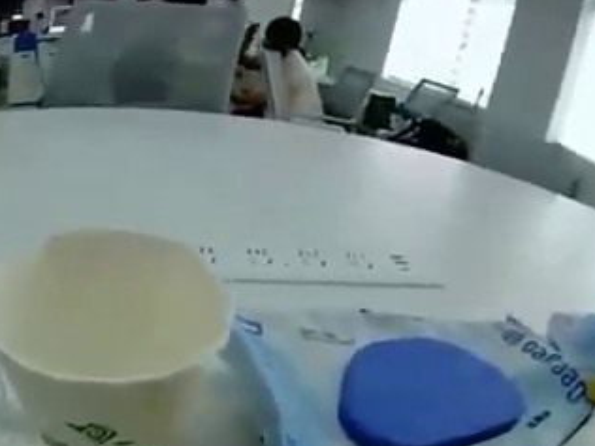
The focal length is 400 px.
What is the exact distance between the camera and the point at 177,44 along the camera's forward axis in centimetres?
85.4

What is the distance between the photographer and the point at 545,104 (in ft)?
7.551

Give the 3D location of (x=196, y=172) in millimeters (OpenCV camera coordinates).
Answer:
(-116, -61, 456)

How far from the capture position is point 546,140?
7.523 feet

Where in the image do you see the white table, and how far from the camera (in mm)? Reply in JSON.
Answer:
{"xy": [339, 189], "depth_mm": 493}

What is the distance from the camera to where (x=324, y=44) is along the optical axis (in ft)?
17.986

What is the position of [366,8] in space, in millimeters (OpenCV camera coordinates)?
(854, -2794, 4576)

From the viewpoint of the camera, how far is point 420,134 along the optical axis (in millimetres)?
2341

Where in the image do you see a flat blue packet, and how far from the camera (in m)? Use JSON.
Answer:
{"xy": [424, 405], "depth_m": 0.162}

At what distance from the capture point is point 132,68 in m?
0.842

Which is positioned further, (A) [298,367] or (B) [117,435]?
(A) [298,367]

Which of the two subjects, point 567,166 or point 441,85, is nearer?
point 567,166

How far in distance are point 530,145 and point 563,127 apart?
29.5 cm

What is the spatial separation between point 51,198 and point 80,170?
82 millimetres

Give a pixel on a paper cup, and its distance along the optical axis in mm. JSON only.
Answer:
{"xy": [104, 349], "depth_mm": 120}

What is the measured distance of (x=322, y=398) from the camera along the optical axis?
0.171 meters

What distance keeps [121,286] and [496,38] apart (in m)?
3.538

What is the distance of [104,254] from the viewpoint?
12.2 centimetres

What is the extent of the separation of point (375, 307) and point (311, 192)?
21.3 cm

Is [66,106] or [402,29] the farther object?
[402,29]
